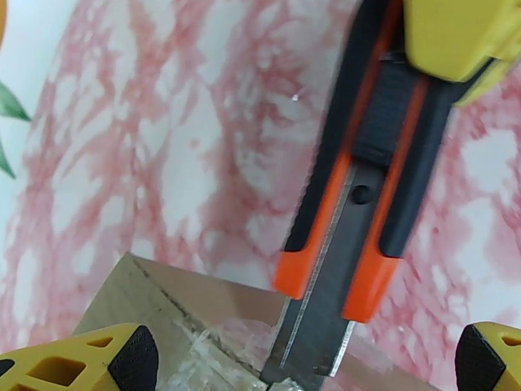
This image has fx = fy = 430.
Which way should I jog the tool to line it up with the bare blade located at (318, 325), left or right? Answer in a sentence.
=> Measured against the claw, the bare blade located at (318, 325) lies right.
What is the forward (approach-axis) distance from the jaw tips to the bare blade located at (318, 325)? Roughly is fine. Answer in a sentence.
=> Ignoring sideways offset, the bare blade located at (318, 325) is ahead of the fingertips along the gripper's pointing direction by 2 cm.
